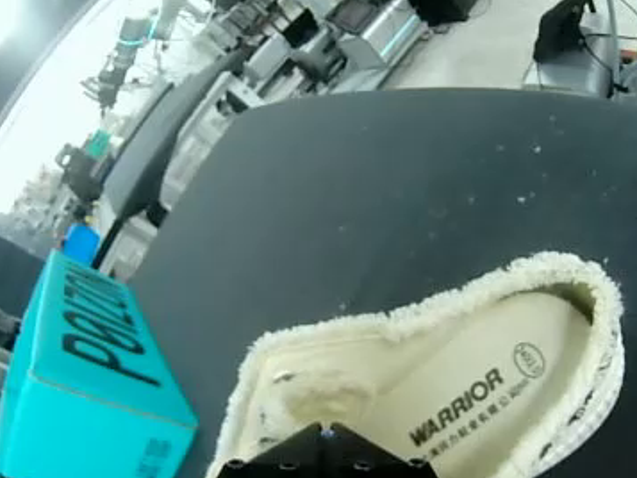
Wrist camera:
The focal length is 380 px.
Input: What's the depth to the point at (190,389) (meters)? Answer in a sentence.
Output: In this image, the depth of the point at (190,389) is roughly 0.32 m.
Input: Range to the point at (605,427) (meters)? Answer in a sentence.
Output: Seen from the camera, the point at (605,427) lies at a depth of 0.11 m.
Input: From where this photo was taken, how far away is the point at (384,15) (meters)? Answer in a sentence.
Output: By my estimate, the point at (384,15) is 1.72 m from the camera.
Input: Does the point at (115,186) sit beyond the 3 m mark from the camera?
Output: No.
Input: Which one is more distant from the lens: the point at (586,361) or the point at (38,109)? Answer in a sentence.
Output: Measured from the camera, the farther of the point at (586,361) and the point at (38,109) is the point at (38,109).
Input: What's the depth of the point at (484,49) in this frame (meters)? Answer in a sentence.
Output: From the viewpoint of this photo, the point at (484,49) is 1.53 m away.
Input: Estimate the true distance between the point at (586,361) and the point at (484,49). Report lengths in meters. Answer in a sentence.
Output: The estimated distance from the point at (484,49) to the point at (586,361) is 1.86 m.
